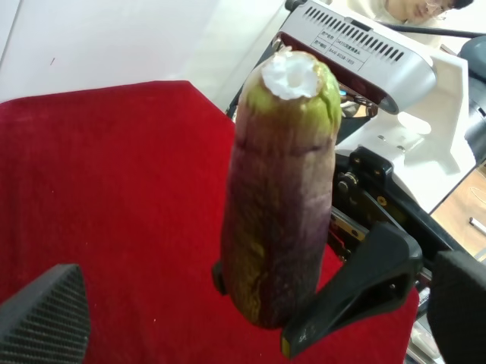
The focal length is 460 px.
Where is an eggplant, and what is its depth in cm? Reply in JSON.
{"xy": [279, 185], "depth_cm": 15.3}
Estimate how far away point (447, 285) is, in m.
0.110
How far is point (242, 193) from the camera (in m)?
0.163
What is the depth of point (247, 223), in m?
0.170
